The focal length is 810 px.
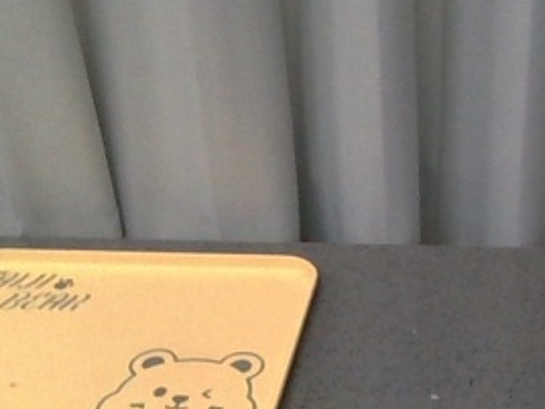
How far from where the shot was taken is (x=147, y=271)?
2.359 feet

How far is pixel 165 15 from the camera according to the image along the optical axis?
67.2 cm

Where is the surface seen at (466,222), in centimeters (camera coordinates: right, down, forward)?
(18.0, 1.7, 73.7)

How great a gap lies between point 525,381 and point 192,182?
350mm

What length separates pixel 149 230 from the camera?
0.790m

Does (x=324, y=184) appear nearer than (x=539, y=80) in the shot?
No

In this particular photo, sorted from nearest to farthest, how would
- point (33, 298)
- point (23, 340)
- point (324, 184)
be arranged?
point (23, 340) → point (33, 298) → point (324, 184)

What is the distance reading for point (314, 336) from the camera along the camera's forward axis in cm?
61.0

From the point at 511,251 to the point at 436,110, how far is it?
14.1 cm

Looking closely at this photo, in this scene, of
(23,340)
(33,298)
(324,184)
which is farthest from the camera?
(324,184)

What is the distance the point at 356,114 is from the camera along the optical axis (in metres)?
0.689

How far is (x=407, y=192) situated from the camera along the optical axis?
28.29 inches

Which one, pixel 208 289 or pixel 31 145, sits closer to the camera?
pixel 208 289

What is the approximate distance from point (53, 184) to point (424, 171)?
1.079 feet

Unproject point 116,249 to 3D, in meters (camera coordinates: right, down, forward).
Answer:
(-0.136, 0.041, 0.761)

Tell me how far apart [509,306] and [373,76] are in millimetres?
216

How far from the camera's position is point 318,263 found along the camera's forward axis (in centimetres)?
71.2

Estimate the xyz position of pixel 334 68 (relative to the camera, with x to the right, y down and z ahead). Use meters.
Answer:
(0.053, -0.112, 0.682)

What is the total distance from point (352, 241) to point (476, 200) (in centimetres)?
12.0

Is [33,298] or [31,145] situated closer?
[33,298]

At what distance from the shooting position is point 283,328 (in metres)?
0.618

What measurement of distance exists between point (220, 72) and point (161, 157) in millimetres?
107

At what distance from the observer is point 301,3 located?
68.0 centimetres
